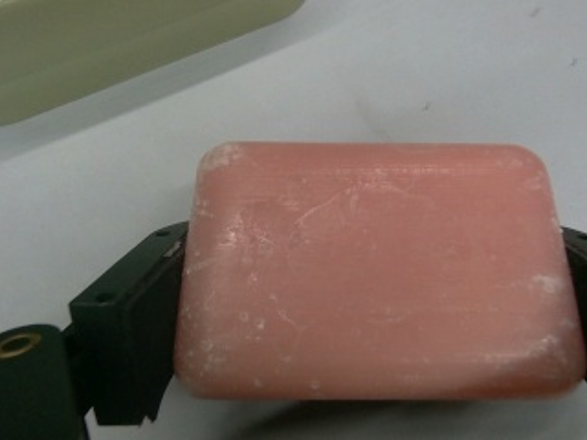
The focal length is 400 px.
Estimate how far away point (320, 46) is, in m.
0.127
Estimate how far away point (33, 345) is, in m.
0.059
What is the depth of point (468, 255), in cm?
7.1
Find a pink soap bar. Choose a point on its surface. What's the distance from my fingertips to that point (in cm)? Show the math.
Where the fingertips would meet: at (360, 246), depth: about 11.4 cm
Pink soap bar: at (378, 285), depth: about 6.9 cm
Ahead = object depth - fingertip depth = 6.9 - 11.4 = -4.5 cm
Right of the fingertips: about -0.1 cm
Down from the fingertips: about 0.4 cm
Total distance = sqrt(ahead^2 + right^2 + down^2) = sqrt((-4.5)^2 + (-0.1)^2 + 0.4^2) = 4.5 cm
